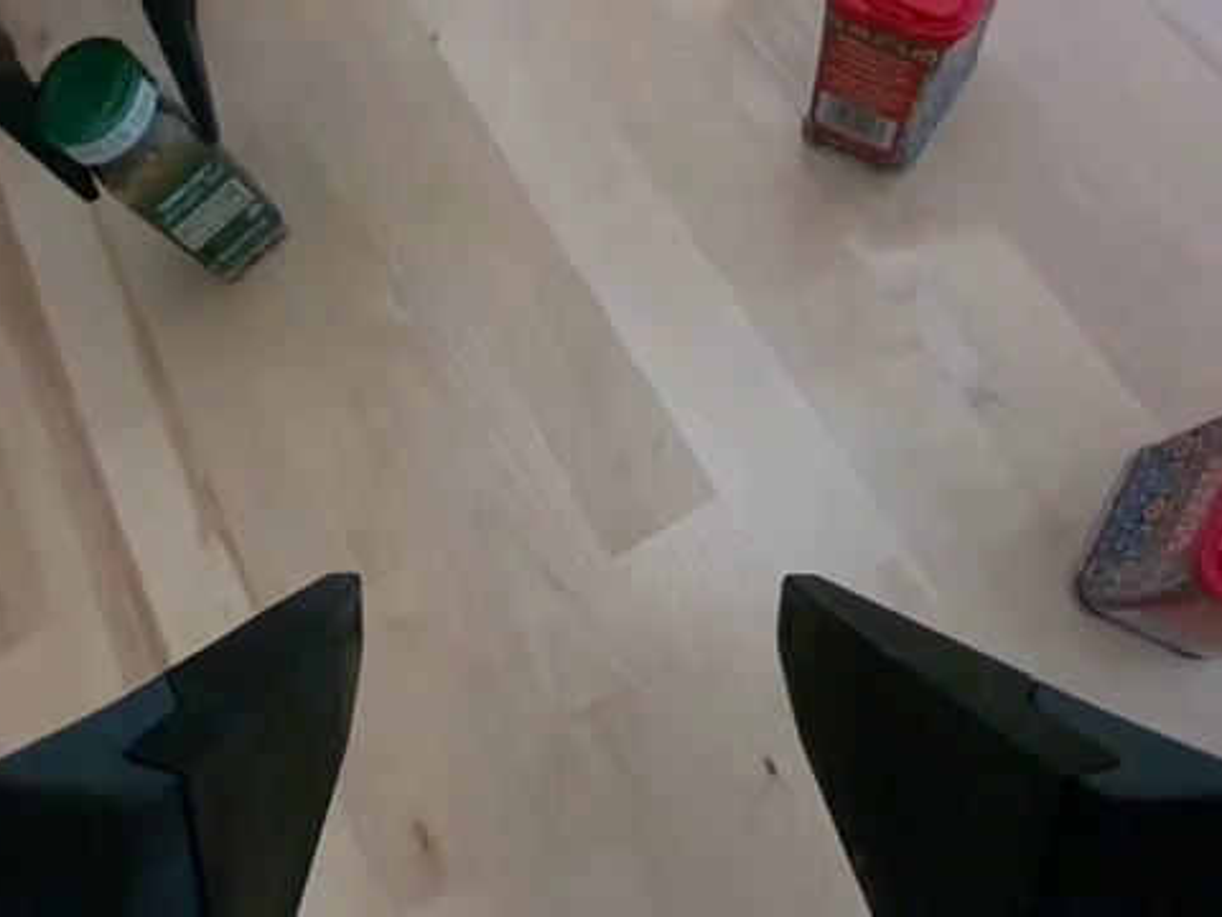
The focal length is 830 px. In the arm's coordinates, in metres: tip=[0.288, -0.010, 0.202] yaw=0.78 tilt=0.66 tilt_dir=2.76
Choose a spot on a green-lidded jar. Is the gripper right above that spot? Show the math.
Green-lidded jar: pixel (113, 123)
Spot straight below the gripper: (685, 640)
Gap right in the picture: about -0.181 m
Gap up in the picture: about 0.176 m
Picture right, in the arm's axes = (cos(yaw), sin(yaw)) = (cos(0.78), sin(0.78)) = (0.711, 0.703)
Picture up, in the arm's axes = (-sin(yaw), cos(yaw)) = (-0.703, 0.711)
Move = gap right * picture right + gap up * picture up = -0.181 * (0.711, 0.703) + 0.176 * (-0.703, 0.711) = (-0.252, -0.002) m
Target = tip + move = (0.288, -0.010) + (-0.252, -0.002) = (0.036, -0.012) m
Distance to move = sqrt((-0.252)^2 + (-0.002)^2) = 0.252 m
Lined up (within 0.02 m)? 0.252 >= 0.02, so no
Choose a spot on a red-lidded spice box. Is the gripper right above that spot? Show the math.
Red-lidded spice box: pixel (1192, 561)
Spot straight below the gripper: (685, 640)
Gap right in the picture: about 0.134 m
Gap up in the picture: about 0.018 m
Picture right, in the arm's axes = (cos(yaw), sin(yaw)) = (cos(0.78), sin(0.78)) = (0.711, 0.703)
Picture up, in the arm's axes = (-sin(yaw), cos(yaw)) = (-0.703, 0.711)
Move = gap right * picture right + gap up * picture up = 0.134 * (0.711, 0.703) + 0.018 * (-0.703, 0.711) = (0.083, 0.107) m
Target = tip + move = (0.288, -0.010) + (0.083, 0.107) = (0.371, 0.097) m
Distance to move = sqrt(0.083^2 + 0.107^2) = 0.135 m
Lined up (within 0.02 m)? 0.135 >= 0.02, so no
